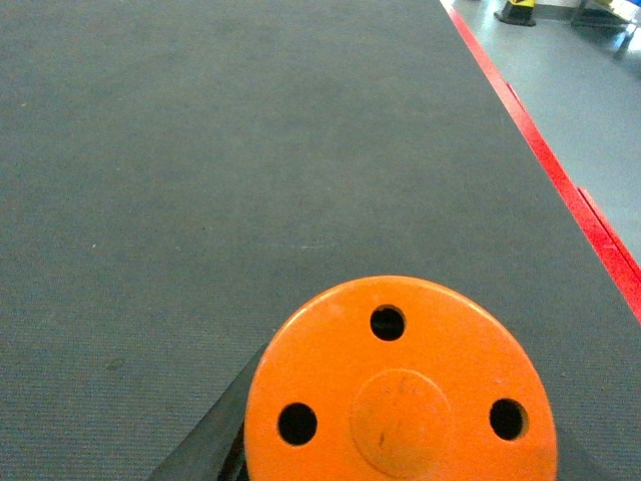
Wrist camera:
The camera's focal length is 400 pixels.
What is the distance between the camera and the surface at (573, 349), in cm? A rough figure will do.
About 29 centimeters.
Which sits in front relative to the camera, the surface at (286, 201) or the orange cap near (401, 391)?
Should be the orange cap near (401, 391).
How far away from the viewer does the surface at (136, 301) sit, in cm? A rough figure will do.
The camera is 29 centimeters from the surface at (136, 301).
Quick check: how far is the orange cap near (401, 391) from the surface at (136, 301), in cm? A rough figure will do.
Around 27 centimeters.
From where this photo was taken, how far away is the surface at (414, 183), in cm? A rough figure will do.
Close to 42 centimeters.
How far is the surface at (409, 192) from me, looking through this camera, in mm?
I'd say 406 millimeters.
